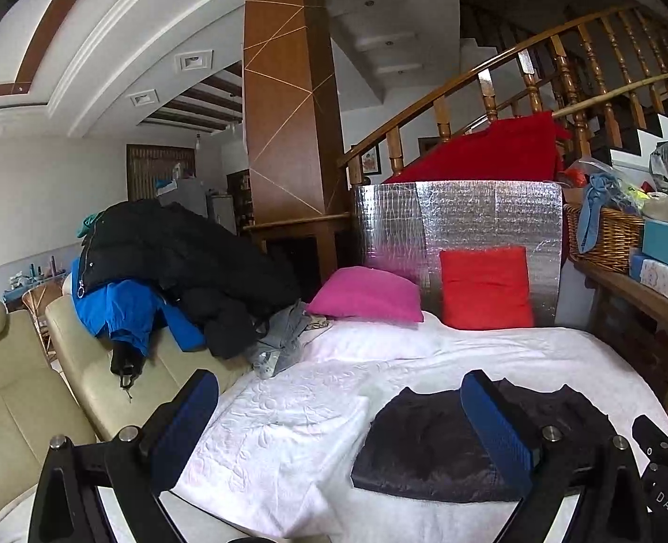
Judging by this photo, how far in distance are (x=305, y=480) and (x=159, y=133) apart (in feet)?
16.878

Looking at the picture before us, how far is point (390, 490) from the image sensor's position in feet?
1.229

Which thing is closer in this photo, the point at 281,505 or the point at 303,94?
the point at 281,505

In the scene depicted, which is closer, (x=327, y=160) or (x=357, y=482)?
(x=357, y=482)

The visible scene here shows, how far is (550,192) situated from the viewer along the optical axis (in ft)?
3.156

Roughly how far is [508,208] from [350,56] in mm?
2924

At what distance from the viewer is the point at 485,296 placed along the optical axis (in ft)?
3.468

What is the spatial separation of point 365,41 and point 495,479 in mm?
3856

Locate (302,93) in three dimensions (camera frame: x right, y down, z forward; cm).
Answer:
(-14.4, -80.7, 111.9)

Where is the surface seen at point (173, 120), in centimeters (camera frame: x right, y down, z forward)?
(-258.5, -248.5, 368.8)

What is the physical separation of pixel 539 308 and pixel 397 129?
1100 mm

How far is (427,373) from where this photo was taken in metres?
0.758

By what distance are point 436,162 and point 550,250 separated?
2.176ft

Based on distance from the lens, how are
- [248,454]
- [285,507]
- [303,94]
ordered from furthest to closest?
[303,94], [248,454], [285,507]

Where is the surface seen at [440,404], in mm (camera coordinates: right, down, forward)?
(234, 289, 552)

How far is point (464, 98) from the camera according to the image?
11.185 ft

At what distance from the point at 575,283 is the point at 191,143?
567.9cm

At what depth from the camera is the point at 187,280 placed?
69.7 centimetres

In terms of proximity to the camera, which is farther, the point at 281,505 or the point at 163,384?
the point at 163,384

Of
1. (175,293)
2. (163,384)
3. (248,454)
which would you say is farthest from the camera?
(175,293)

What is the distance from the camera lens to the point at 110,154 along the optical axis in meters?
2.968

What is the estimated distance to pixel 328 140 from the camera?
4.125ft

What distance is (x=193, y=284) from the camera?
71.5cm
